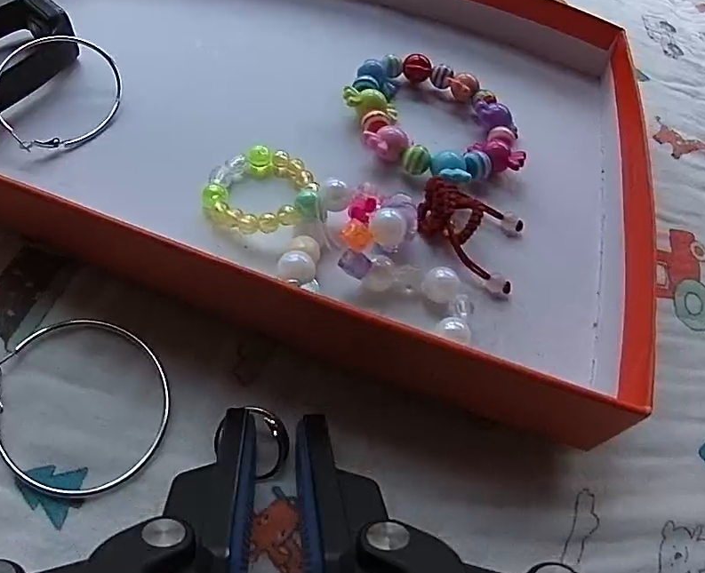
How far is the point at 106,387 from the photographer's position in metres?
0.128

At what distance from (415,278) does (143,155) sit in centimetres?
9.8

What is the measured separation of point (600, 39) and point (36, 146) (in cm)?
24.0

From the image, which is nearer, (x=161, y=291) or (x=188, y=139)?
(x=161, y=291)

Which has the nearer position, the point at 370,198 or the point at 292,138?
the point at 370,198

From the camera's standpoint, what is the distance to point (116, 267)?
0.137 metres

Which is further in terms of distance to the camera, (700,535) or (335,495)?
(700,535)

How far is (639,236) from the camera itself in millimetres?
146

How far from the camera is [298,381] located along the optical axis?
0.137m

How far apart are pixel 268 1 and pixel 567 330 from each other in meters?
0.194

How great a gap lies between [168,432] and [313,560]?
6.3cm

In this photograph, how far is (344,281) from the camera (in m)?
0.148

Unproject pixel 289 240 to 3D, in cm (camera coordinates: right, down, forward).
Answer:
(-1.7, -1.3, 14.9)

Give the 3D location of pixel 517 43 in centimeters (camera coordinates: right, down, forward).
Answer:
(8.1, -11.3, 23.3)

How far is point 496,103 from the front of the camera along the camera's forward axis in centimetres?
19.1

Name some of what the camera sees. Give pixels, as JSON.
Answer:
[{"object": "red cord knot", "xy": [455, 208]}, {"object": "matching loose hoop", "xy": [79, 408]}, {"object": "small dark ring", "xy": [268, 441]}]

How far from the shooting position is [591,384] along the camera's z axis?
142 millimetres

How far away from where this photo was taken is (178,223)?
0.512 ft
